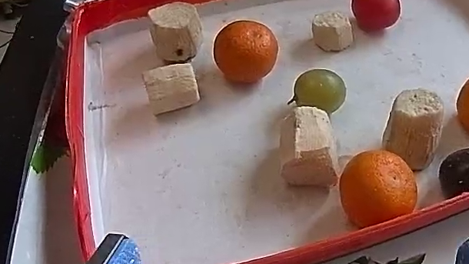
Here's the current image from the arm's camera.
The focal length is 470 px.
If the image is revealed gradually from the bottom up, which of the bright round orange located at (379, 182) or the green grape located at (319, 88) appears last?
the green grape
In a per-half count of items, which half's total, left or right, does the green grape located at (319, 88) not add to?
left
